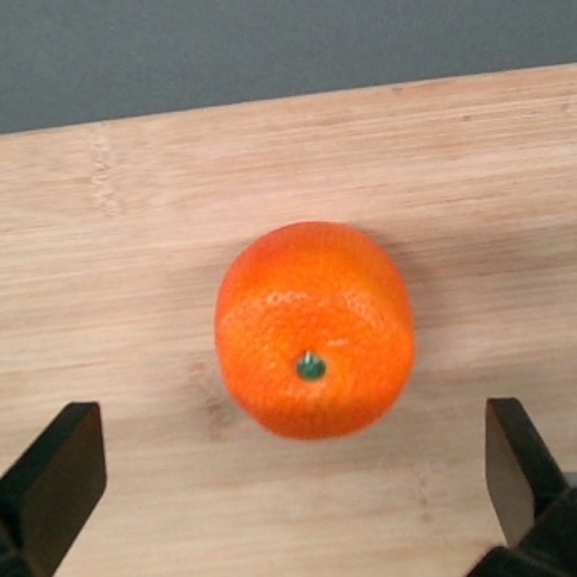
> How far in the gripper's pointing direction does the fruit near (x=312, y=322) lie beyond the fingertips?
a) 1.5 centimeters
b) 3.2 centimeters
b)
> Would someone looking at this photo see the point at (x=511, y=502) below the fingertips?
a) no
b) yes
b)
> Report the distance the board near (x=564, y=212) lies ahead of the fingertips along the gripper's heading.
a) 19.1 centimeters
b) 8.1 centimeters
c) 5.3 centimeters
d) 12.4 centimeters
b)
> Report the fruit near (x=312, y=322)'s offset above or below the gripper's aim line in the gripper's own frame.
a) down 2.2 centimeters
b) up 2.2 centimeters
b)
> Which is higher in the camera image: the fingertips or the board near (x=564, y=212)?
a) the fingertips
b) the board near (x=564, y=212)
b)
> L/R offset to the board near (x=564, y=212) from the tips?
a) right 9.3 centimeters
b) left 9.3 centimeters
a)
